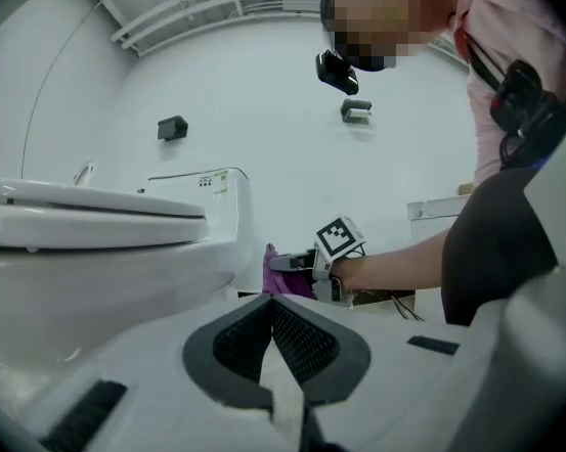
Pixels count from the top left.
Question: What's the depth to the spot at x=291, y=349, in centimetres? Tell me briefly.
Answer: Seen from the camera, the spot at x=291, y=349 lies at a depth of 7.7 centimetres.

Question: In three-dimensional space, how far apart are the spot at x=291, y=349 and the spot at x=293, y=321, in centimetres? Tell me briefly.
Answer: distance from the spot at x=291, y=349 to the spot at x=293, y=321 is roughly 1.9 centimetres

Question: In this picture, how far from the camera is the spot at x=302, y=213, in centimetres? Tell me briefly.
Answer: The spot at x=302, y=213 is at a depth of 76.7 centimetres.

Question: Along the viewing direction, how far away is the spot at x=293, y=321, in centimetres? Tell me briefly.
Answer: In this image, the depth of the spot at x=293, y=321 is roughly 7.8 centimetres.

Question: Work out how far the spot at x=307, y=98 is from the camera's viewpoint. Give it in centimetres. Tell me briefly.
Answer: From the lens, the spot at x=307, y=98 is about 77.7 centimetres away.

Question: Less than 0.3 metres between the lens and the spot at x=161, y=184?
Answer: No.

